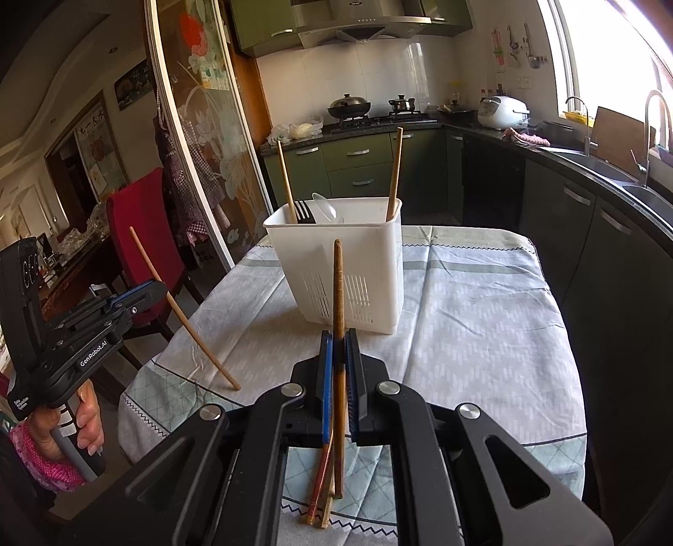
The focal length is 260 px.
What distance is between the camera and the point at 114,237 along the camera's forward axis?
2.265 feet

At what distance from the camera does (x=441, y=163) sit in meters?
1.599

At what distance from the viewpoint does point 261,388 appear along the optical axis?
11.34 inches

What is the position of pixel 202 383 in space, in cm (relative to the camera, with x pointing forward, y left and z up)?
(30.2, 18.2, -14.5)

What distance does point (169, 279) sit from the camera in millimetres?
1101

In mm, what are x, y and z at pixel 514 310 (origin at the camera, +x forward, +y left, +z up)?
(292, -247, -45)

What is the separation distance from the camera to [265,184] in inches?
66.12

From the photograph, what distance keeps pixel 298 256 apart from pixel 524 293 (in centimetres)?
32.2

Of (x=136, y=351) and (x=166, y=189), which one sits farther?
(x=136, y=351)

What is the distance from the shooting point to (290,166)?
1639 millimetres

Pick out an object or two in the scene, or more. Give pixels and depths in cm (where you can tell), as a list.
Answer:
- pale patterned cloth (470,318): 30.2 cm
- stick (184,318)
- black fork (303,212): 30.7 cm
- darker brown chopstick (337,289): 13.9 cm
- white spoon (326,209): 29.5 cm

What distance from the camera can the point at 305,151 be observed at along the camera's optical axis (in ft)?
5.167

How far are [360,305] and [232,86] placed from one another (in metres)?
1.625

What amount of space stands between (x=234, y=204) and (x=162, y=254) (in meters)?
0.439

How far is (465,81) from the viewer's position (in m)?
1.470

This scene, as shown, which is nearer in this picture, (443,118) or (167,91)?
(167,91)

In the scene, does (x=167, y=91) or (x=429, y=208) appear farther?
(x=429, y=208)

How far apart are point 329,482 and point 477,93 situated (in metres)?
2.302
